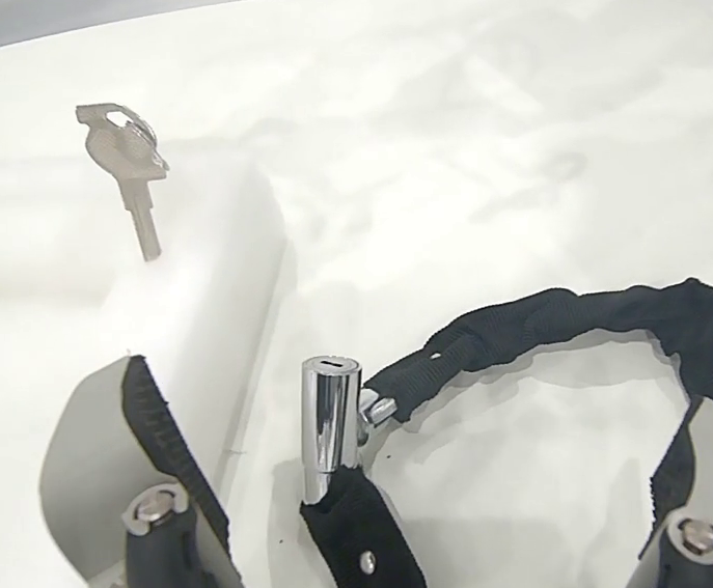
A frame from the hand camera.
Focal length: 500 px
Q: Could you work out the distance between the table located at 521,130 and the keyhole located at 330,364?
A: approx. 0.191 meters
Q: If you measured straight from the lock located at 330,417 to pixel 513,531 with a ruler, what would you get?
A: approx. 0.074 meters
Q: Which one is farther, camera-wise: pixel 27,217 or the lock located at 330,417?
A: pixel 27,217
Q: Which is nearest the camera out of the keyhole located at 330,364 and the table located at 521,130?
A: the keyhole
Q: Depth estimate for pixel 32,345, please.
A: approx. 0.199 meters
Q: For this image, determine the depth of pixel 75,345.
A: approx. 0.194 meters
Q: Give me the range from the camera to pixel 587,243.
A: approx. 0.223 meters
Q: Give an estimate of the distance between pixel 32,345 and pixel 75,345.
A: approx. 0.018 meters
